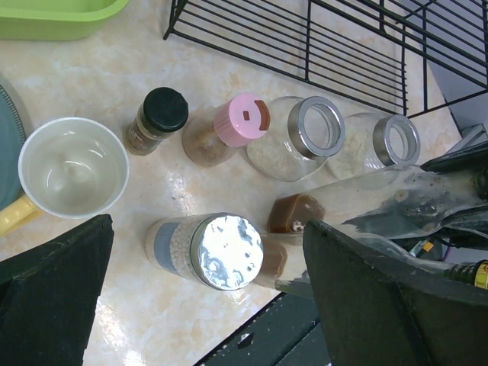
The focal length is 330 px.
Horizontal direction the small spice jar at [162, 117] must be moved in the image to align with the gripper: right.
To reach the small spice jar, the yellow-handled ceramic cup would have to move horizontally in the image, toward the right.
